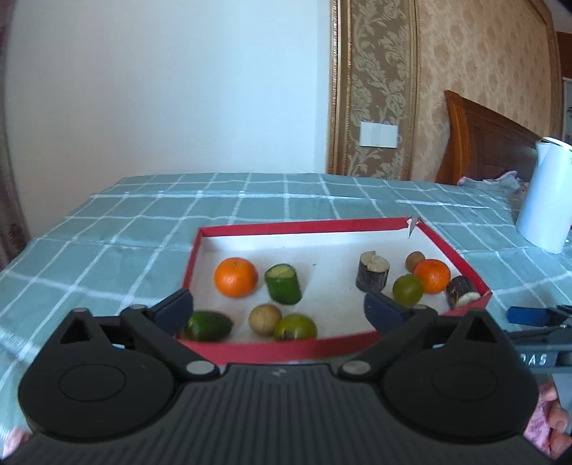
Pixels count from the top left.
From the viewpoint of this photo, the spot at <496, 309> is 9.1 inches away.
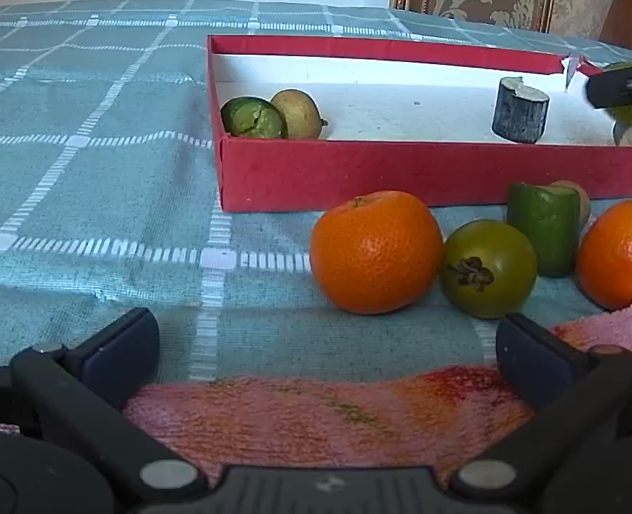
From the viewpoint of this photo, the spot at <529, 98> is 12.3 inches away.
